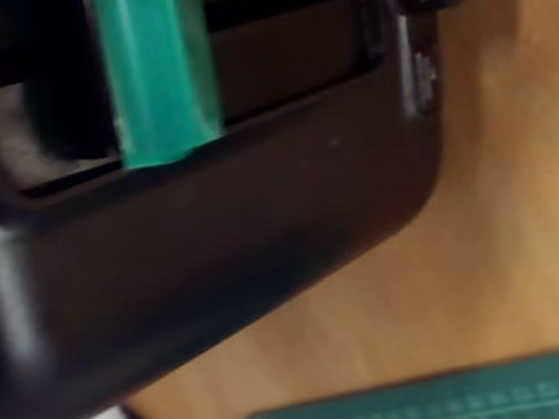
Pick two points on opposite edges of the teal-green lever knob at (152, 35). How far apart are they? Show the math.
Real span ≈ 2.7 cm
Edge pixels: (98, 48), (205, 23)
Span in pixels = √((205 − 98)² + (48 − 23)²) = 110 px
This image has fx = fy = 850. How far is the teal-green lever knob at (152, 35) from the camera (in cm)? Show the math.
Distance from the camera = focal length × real span / span in pixels = 850 × 2.7 / 110 = 20.9 cm
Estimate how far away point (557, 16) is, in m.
0.37
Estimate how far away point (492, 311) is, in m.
0.45
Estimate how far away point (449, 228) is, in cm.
44.6
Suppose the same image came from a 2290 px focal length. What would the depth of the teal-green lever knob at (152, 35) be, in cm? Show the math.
Distance from the camera = focal length × real span / span in pixels = 2290 × 2.7 / 110 = 56.2 cm
